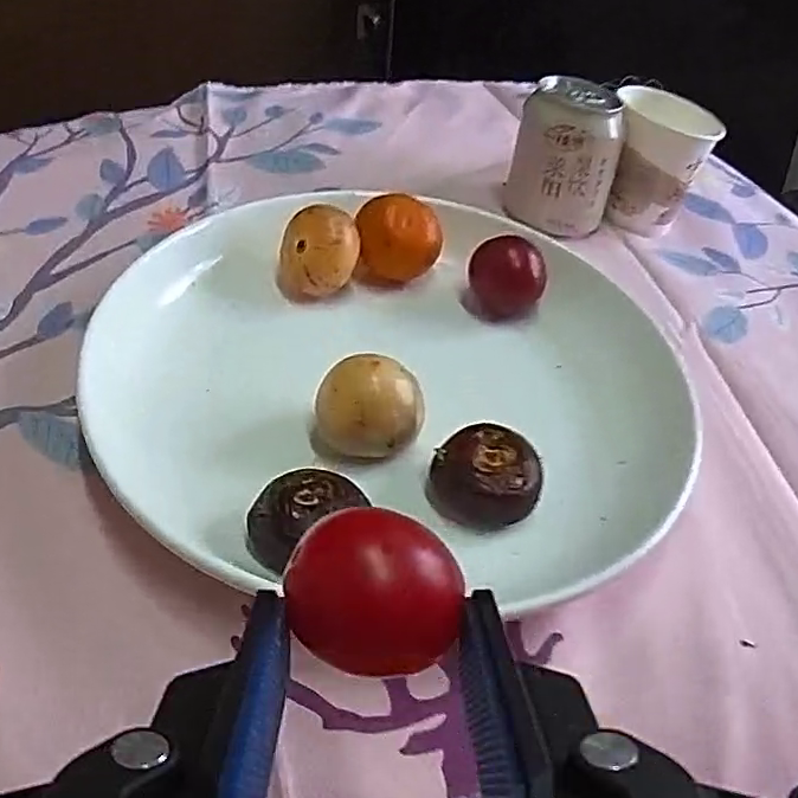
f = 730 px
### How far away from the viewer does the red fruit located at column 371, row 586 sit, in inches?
The red fruit located at column 371, row 586 sits about 4.4 in away.

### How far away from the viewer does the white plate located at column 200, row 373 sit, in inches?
The white plate located at column 200, row 373 sits about 12.2 in away.

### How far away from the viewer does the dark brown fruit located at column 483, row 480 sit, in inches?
The dark brown fruit located at column 483, row 480 sits about 10.1 in away.

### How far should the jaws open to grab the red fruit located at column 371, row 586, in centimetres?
3.0 cm or so.

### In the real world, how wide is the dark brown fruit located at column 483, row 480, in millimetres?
Looks like 40 mm.

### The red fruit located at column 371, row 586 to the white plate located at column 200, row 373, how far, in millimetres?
About 216 mm, straight-line.

